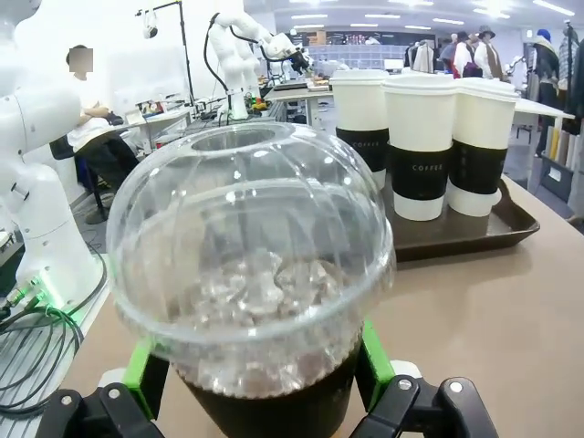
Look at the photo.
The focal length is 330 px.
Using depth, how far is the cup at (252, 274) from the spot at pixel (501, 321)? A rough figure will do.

255 mm.

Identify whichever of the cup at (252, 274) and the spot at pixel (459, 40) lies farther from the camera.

The spot at pixel (459, 40).

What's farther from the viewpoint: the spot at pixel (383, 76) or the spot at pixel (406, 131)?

The spot at pixel (383, 76).

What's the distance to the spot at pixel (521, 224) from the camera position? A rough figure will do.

335 mm.

